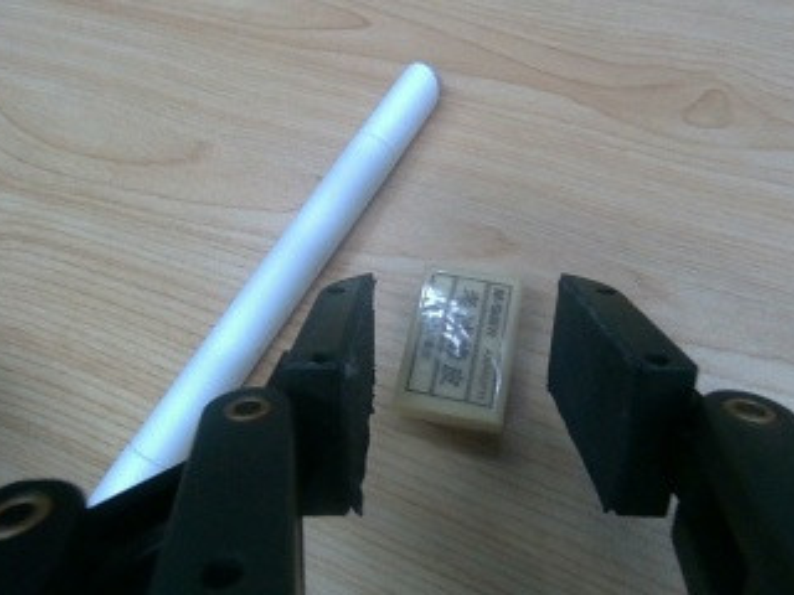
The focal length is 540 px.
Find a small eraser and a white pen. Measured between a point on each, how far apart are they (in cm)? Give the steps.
Small eraser: at (457, 345), depth ≈ 11.2 cm
White pen: at (301, 261), depth ≈ 12.7 cm
Offset in the image plane ≈ 4.0 cm
Depth offset = 12.7 − 11.2 = 1.5 cm
Distance = √(offset in the image plane² + depth offset²) = √(4.0² + 1.5²) = 4.3 cm
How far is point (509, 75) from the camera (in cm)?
15.8
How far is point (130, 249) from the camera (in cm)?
14.4
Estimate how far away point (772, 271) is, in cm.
12.6
